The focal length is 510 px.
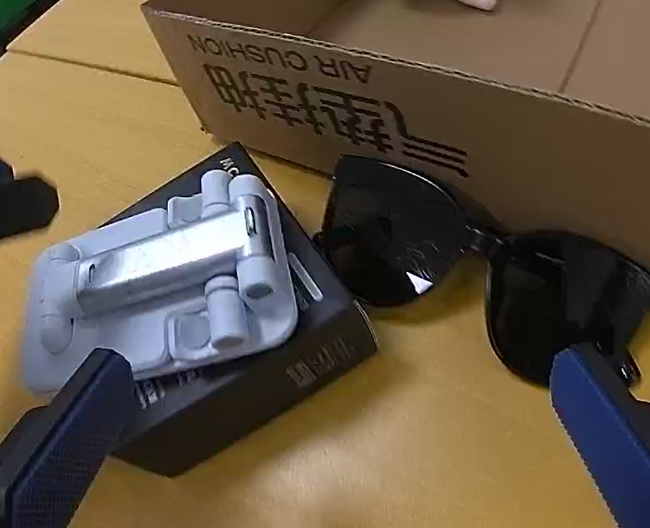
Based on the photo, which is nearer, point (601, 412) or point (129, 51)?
point (601, 412)

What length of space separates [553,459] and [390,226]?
0.347 ft

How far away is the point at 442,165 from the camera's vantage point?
0.605 ft

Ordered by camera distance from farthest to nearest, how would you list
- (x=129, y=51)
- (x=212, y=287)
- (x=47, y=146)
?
(x=129, y=51) > (x=47, y=146) > (x=212, y=287)

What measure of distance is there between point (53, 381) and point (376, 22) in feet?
0.91

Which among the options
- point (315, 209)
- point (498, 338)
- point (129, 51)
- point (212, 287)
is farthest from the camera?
point (129, 51)

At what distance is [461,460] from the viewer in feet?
0.54

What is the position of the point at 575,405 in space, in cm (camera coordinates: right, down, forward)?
(5.3, 3.1, 9.7)

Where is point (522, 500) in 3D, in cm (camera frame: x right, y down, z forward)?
(6.5, 8.2, 15.1)

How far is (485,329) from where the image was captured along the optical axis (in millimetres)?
188

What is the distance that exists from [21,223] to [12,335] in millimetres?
148

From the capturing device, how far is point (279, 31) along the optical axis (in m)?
0.29

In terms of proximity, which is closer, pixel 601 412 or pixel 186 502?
pixel 601 412

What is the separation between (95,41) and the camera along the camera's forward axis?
420 millimetres

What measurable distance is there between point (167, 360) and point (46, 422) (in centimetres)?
7.3

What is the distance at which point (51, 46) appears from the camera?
0.46 metres

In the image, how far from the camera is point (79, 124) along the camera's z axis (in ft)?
1.13

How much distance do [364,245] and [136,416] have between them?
0.347ft

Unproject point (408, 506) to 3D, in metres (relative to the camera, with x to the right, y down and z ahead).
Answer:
(0.028, 0.084, 0.161)

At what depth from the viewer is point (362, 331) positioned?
17.6 centimetres

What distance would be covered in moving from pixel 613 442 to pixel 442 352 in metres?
0.11

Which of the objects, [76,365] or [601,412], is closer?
[601,412]

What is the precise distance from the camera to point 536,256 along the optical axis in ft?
0.56
